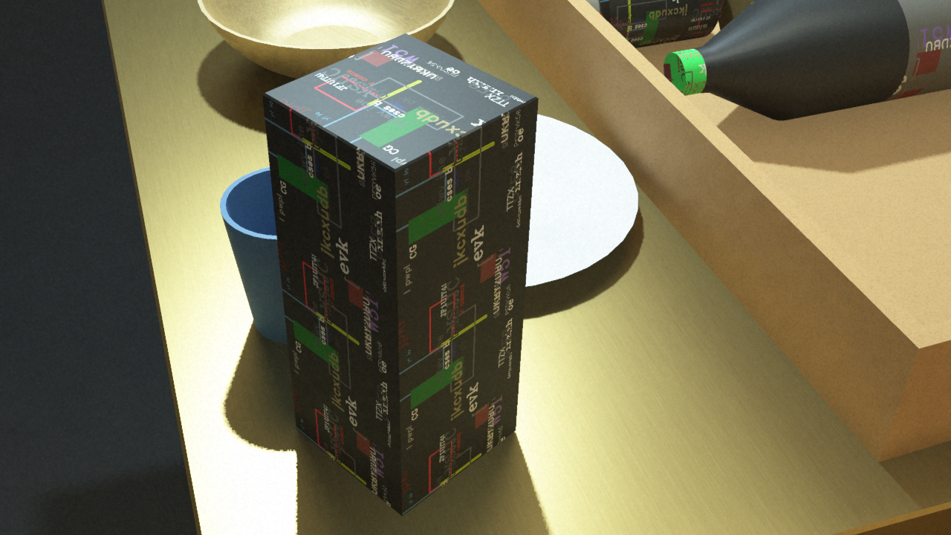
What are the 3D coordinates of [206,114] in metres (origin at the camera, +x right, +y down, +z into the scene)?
(-0.189, -0.108, 0.802)

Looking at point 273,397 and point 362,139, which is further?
point 273,397

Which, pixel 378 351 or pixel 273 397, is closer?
pixel 378 351

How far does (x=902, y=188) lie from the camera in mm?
745

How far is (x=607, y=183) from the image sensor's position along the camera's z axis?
28.51 inches

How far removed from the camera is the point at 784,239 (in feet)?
1.958

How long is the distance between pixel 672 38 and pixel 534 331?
345 mm

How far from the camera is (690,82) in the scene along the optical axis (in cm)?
75.6

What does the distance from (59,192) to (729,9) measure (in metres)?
1.696

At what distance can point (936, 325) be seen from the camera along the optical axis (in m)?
0.526

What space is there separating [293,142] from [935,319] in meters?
0.391

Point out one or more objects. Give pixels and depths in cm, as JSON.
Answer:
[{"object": "box", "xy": [403, 259], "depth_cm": 43.5}]

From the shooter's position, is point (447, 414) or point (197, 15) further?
point (197, 15)

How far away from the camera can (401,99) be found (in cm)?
44.7

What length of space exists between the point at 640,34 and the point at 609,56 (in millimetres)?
120

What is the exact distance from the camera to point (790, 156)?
0.772 meters

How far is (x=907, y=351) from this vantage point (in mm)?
521

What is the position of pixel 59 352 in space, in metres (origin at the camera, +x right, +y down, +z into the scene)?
(-0.684, 0.140, 1.873)
